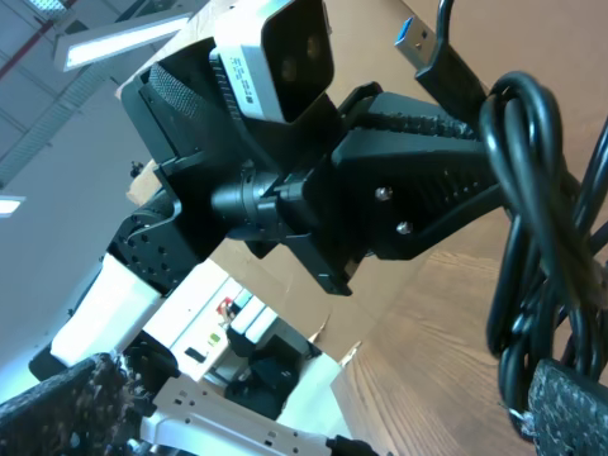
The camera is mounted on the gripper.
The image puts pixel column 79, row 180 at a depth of 347.2 cm.
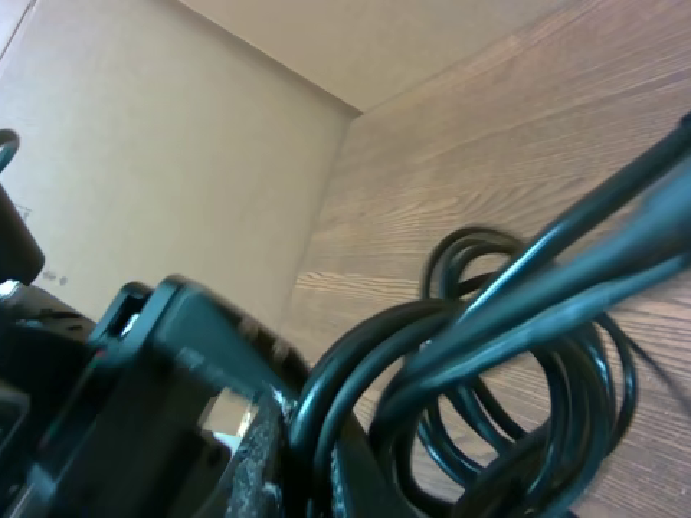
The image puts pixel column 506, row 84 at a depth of 64.3 cm.
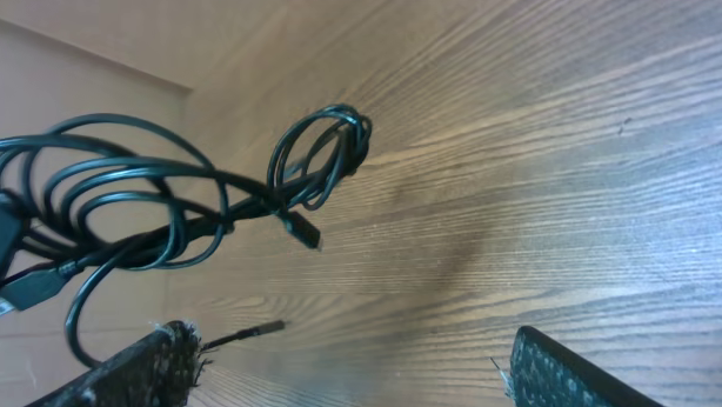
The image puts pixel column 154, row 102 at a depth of 98.0 cm.
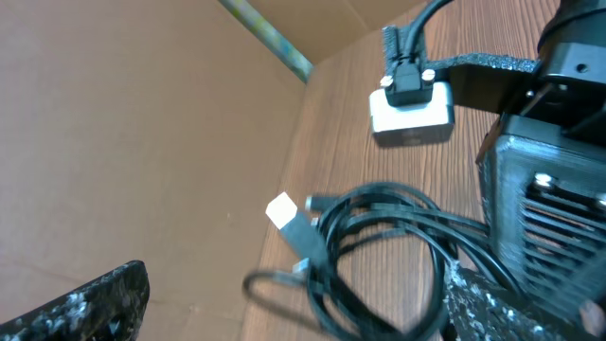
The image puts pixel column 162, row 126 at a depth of 60.4 cm.
